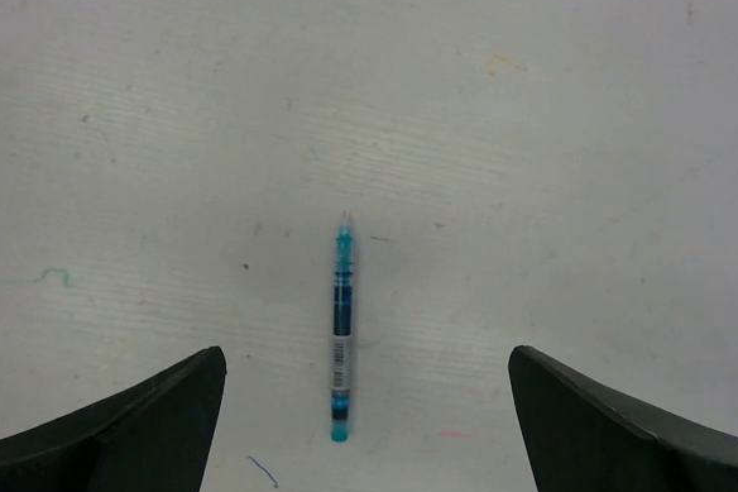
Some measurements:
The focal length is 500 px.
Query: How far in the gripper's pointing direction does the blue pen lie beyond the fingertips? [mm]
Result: 65
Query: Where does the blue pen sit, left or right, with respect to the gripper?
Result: left
